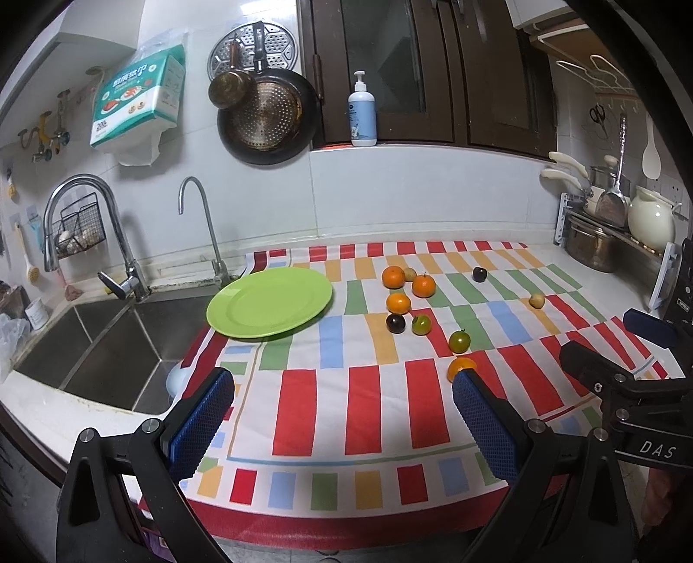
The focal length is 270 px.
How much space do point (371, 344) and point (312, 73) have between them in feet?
1.99

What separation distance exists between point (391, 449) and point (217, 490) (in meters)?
0.17

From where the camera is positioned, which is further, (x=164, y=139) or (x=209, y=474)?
(x=164, y=139)

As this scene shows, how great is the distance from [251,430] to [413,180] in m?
0.58

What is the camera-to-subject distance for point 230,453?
0.696ft

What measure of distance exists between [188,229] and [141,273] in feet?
0.58

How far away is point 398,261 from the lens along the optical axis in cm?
56.8

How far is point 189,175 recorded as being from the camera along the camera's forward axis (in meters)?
0.52

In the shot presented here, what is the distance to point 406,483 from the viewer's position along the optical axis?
18.0cm

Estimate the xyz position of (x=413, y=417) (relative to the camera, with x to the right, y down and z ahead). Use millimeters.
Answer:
(71, 124, 241)

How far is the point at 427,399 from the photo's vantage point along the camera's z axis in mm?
259

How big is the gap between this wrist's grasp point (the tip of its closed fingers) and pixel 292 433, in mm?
156

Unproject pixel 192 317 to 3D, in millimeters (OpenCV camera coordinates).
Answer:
(-363, 55, 564)

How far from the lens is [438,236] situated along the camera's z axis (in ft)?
2.02

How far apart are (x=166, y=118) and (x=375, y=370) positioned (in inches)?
24.53

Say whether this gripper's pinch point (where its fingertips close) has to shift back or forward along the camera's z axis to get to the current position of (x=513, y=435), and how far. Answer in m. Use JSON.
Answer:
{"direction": "back", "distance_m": 0.071}

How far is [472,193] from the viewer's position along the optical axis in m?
0.58

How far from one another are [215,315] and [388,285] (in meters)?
0.30

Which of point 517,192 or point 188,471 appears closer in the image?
point 188,471

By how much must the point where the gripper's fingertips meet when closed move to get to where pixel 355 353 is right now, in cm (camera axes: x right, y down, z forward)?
(1.6, 4.0, 20.1)

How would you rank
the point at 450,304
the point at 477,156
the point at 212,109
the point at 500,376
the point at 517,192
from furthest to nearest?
the point at 517,192 → the point at 477,156 → the point at 212,109 → the point at 450,304 → the point at 500,376

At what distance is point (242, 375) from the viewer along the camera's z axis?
0.31m

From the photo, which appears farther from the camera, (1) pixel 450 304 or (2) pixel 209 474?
(1) pixel 450 304

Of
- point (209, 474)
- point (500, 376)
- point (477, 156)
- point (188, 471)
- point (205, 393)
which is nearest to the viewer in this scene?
point (188, 471)

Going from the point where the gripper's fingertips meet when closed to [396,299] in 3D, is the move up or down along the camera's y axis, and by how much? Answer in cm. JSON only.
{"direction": "up", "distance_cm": 2.7}

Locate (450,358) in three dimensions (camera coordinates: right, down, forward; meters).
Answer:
(0.133, 0.080, 0.306)

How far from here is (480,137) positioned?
0.56 m
